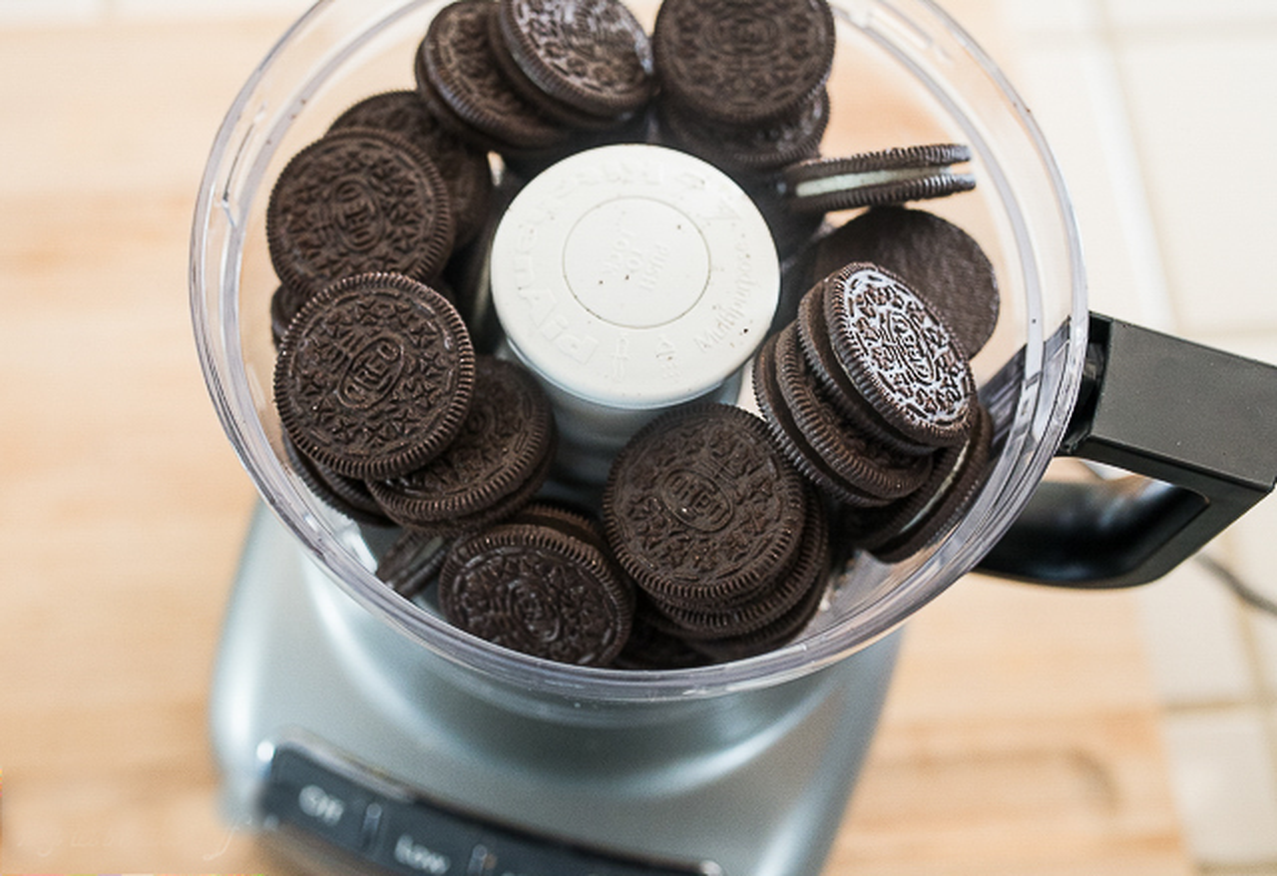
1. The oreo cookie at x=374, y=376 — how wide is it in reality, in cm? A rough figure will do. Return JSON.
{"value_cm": 5}
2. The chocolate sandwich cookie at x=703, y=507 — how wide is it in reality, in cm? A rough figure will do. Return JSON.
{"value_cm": 4}
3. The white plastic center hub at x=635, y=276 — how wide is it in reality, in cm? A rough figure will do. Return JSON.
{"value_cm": 7}
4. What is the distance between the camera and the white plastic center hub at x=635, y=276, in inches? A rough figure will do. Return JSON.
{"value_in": 15}
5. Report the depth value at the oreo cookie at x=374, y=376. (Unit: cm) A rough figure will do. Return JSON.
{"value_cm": 37}
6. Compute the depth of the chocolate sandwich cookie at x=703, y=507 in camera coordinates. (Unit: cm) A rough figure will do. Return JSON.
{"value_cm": 38}
